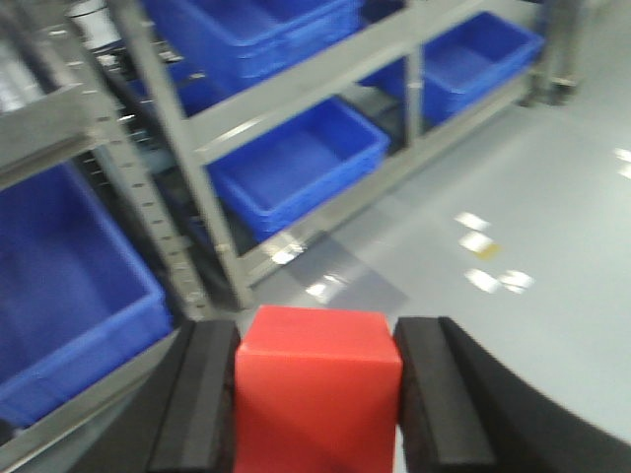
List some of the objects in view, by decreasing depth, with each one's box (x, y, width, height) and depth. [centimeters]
blue plastic bin: [362, 12, 181, 112], 163.5 cm
blue plastic bin: [208, 100, 181, 141], 139.1 cm
blue plastic bin: [0, 166, 171, 261], 113.5 cm
metal shelf rack: [107, 0, 424, 307], 96.0 cm
blue plastic bin: [144, 0, 217, 94], 92.8 cm
metal shelf rack: [0, 0, 214, 472], 64.8 cm

